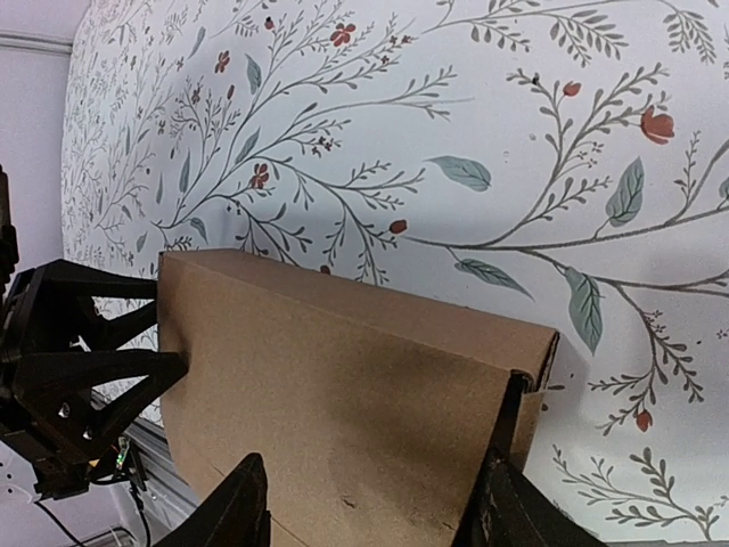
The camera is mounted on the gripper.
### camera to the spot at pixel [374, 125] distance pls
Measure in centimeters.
about 16 cm

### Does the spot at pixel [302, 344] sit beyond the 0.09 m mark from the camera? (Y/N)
Y

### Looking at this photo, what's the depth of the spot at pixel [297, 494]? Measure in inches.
about 5 in

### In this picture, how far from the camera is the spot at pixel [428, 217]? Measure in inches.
about 6 in

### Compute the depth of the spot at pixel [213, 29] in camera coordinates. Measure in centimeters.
about 23 cm

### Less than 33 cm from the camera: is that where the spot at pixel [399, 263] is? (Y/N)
Y

